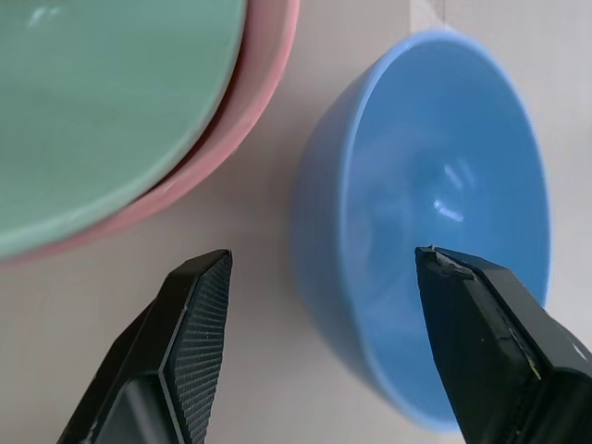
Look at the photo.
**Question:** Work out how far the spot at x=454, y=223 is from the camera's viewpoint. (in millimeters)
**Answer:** Close to 191 mm.

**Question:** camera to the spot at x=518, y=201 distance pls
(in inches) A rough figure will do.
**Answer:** Estimated at 7 in.

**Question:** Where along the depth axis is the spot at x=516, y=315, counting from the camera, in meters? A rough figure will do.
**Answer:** 0.06 m or so.

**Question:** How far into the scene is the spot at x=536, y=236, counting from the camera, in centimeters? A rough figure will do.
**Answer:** The depth is 18 cm.

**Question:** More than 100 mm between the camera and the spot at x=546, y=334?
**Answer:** no

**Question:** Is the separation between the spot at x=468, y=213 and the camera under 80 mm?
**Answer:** no

